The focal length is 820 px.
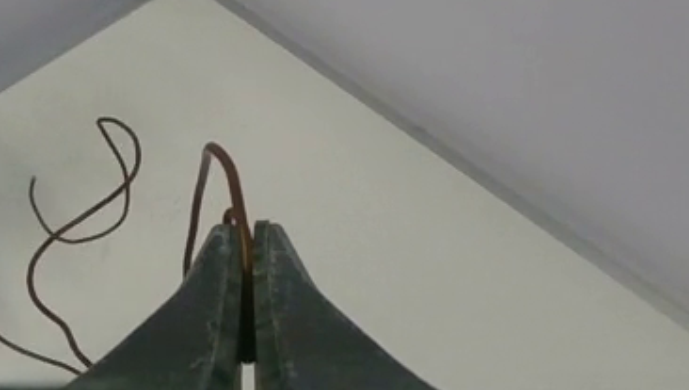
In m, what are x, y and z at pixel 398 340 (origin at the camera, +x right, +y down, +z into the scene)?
(0.044, 0.124, 0.721)

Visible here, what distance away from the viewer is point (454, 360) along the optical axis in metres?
0.712

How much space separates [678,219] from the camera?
0.696 m

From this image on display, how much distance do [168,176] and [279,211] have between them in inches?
4.83

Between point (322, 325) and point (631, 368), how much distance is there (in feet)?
2.211

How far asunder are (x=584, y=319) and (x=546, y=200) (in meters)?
0.119

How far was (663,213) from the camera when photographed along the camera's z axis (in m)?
0.706

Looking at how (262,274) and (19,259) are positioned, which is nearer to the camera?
(262,274)

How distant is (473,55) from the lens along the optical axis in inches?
29.53

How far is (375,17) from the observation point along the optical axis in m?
0.820

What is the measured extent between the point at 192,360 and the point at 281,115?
79.5 cm

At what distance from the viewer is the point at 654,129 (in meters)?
0.658

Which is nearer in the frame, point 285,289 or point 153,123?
point 285,289

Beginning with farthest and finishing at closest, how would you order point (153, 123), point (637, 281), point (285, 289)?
point (153, 123), point (637, 281), point (285, 289)

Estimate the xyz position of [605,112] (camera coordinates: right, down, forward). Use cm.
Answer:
(20.9, -6.8, 68.1)

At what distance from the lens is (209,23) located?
95.6 cm

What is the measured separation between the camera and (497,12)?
69.9 cm

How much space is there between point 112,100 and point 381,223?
1.091 feet

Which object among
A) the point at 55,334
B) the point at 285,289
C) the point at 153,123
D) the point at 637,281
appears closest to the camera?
the point at 285,289

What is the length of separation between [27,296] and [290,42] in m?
0.413

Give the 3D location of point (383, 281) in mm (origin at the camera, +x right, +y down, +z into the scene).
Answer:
(32, 78, 756)

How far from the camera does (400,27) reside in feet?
2.623
